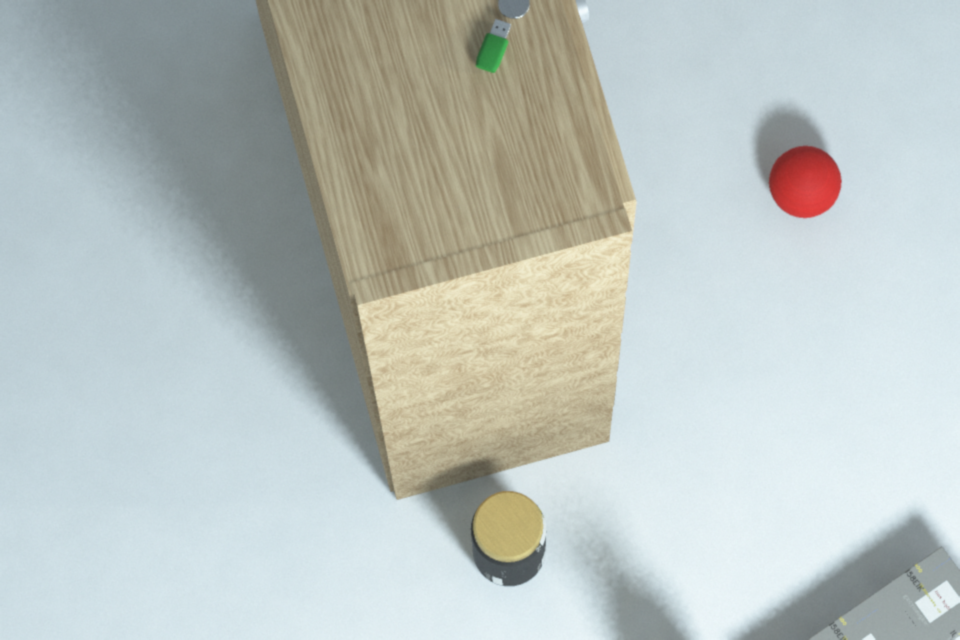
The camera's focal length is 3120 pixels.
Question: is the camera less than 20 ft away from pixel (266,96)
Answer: yes

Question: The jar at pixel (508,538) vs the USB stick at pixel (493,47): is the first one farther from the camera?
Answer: yes

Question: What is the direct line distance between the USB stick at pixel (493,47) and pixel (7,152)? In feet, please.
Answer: 2.7 ft

